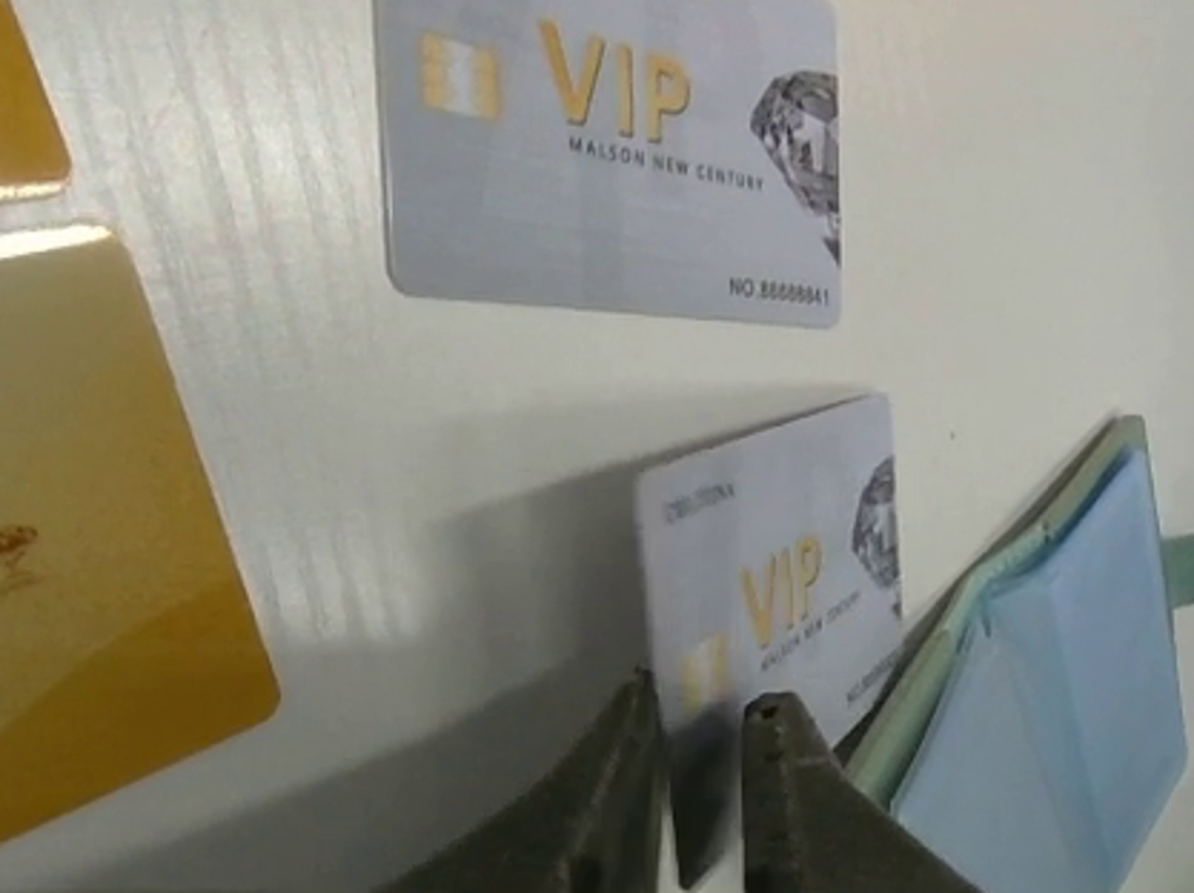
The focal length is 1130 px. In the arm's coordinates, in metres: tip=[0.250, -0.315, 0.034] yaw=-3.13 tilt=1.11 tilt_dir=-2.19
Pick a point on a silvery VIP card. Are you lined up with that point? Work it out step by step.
Silvery VIP card: at (617, 133)
Going straight down, the gripper lands at: (694, 715)
Error right in the image ≈ -0.001 m
Error up in the image ≈ 0.080 m
Image right, in the arm's axes = (cos(yaw), sin(yaw)) = (cos(-3.13), sin(-3.13)) = (-1.000, -0.012)
Image up, in the arm's axes = (-sin(yaw), cos(yaw)) = (0.012, -1.000)
Move = error right * image right + error up * image up = -0.001 * (-1.000, -0.012) + 0.080 * (0.012, -1.000) = (0.002, -0.080) m
New position = tip + move = (0.250, -0.315) + (0.002, -0.080) = (0.252, -0.395) m
Length of the move = sqrt(0.002^2 + (-0.080)^2) = 0.080 m
Lined up (within 0.02 m)? 0.080 >= 0.02, so no
